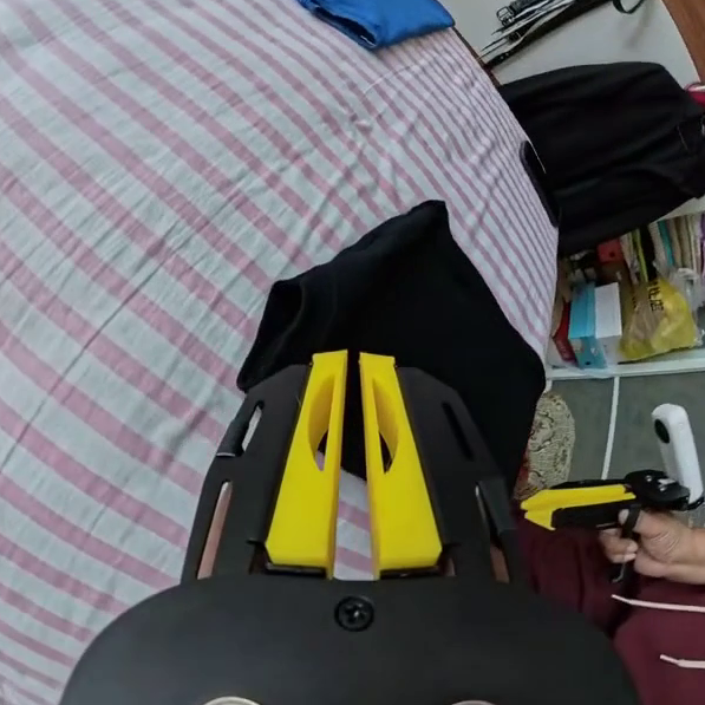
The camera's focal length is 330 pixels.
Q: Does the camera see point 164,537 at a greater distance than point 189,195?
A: Nope.
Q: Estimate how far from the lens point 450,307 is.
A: About 32.6 centimetres.
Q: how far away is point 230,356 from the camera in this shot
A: About 21.9 centimetres.
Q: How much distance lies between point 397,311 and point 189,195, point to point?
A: About 19.1 centimetres.
